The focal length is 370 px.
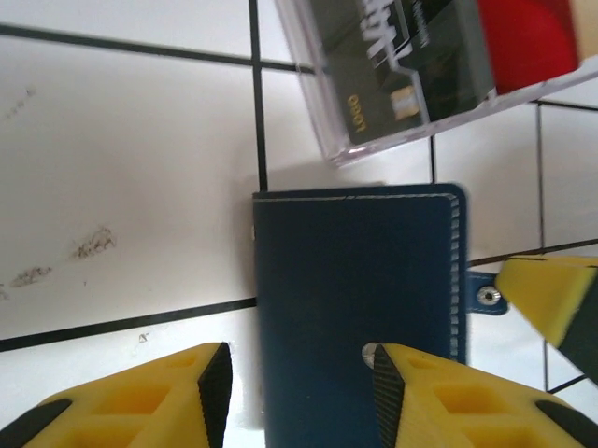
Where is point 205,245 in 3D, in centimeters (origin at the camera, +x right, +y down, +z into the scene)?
(-3.6, 0.7, 14.6)

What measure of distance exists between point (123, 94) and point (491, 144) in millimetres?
202

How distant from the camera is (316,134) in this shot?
0.549ft

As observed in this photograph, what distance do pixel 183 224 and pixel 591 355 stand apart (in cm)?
16.3

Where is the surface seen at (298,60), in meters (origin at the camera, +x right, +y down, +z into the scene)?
(0.001, -0.073, 0.163)

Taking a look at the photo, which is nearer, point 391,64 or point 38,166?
point 38,166

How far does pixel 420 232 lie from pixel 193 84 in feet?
0.334

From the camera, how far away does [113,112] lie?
13.0 cm

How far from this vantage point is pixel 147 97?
0.135m

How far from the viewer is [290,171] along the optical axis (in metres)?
0.162

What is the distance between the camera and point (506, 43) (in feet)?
0.499

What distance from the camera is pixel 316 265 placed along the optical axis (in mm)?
127

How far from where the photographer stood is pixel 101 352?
0.129 metres

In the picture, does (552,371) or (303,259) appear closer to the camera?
(303,259)

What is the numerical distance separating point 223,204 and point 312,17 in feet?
0.293

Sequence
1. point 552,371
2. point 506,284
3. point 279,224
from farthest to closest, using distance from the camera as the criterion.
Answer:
point 552,371, point 506,284, point 279,224

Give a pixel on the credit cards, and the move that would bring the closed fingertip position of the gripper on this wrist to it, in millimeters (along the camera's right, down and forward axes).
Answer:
[411, 56], offset (43, -100, 48)

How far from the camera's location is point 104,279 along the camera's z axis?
13.0 centimetres
